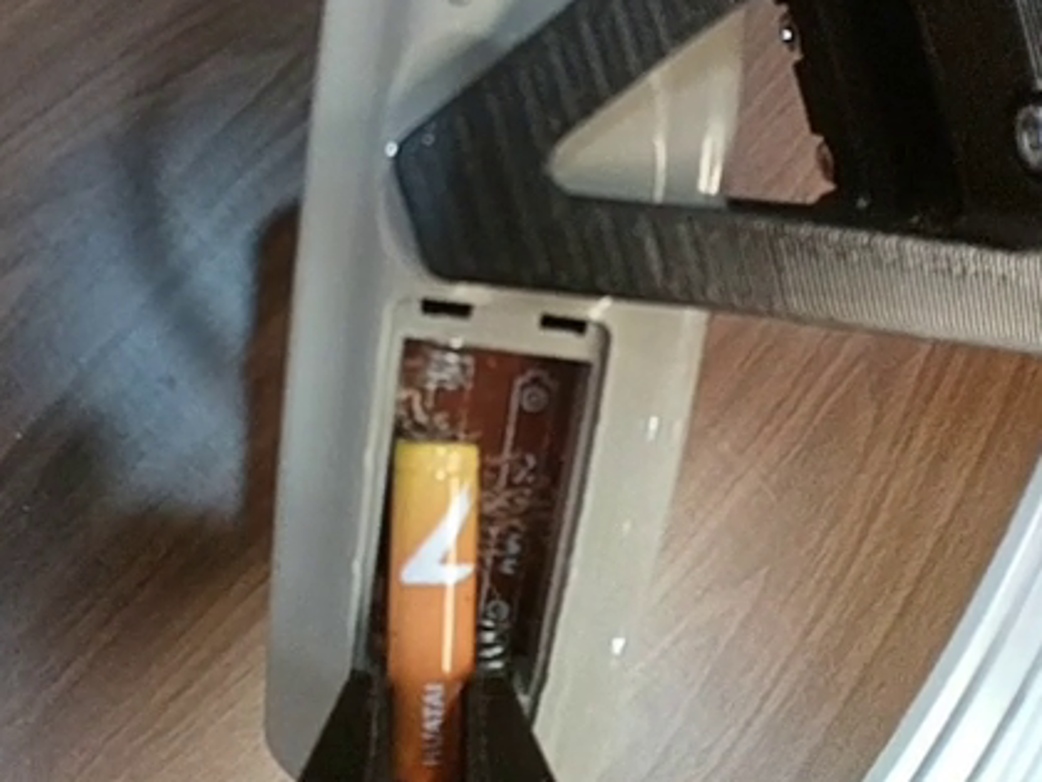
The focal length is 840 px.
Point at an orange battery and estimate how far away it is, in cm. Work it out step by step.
Location: (432, 579)
Edges: (387, 614), (474, 617)
Apparent span = √((474 − 387)² + (617 − 614)²) = 87 px
True span ≈ 1.0 cm
Depth = focal length × true span / apparent span = 840 × 1.0 / 87 = 9.7 cm
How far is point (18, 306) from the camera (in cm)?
17.3
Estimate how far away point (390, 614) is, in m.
0.095
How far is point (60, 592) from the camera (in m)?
0.162
